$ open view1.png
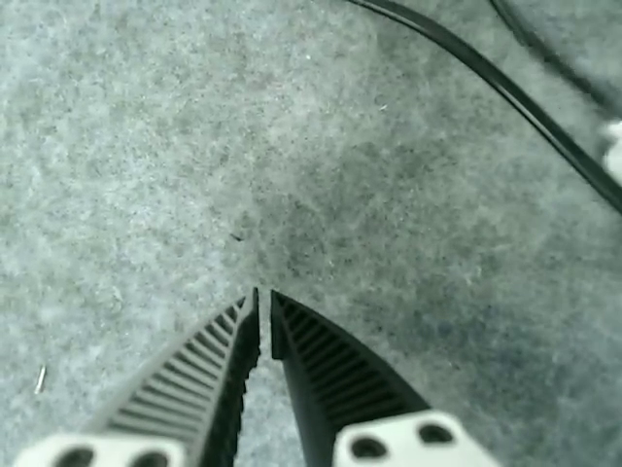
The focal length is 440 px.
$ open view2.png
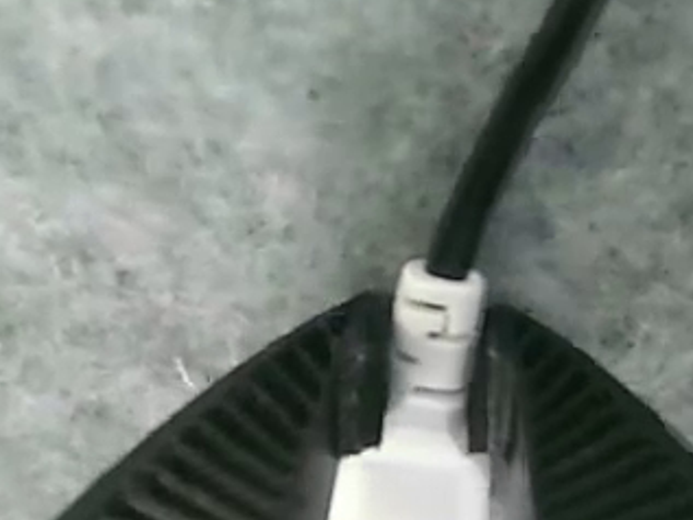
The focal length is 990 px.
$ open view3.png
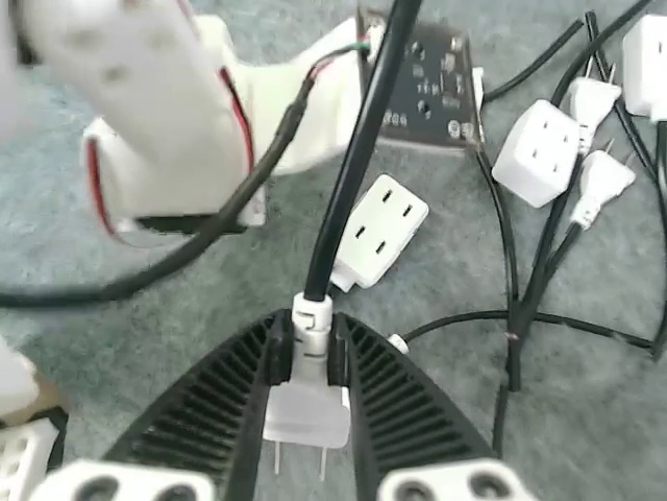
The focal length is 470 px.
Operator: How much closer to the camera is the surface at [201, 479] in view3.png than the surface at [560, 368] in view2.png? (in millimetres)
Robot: 37
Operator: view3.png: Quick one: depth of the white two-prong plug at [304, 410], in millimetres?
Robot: 131
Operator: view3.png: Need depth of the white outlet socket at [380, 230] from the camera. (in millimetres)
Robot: 219
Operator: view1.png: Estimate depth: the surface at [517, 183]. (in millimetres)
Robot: 114
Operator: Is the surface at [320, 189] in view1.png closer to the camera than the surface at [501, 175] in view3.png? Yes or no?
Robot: Yes.
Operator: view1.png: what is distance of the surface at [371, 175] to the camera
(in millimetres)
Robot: 120
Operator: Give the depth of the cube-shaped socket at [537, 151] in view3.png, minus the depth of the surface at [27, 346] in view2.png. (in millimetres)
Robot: 94
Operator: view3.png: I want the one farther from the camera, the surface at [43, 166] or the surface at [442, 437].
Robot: surface at [43, 166]
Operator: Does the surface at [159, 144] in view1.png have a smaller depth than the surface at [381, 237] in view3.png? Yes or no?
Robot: Yes.
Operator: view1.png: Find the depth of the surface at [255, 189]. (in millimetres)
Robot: 127
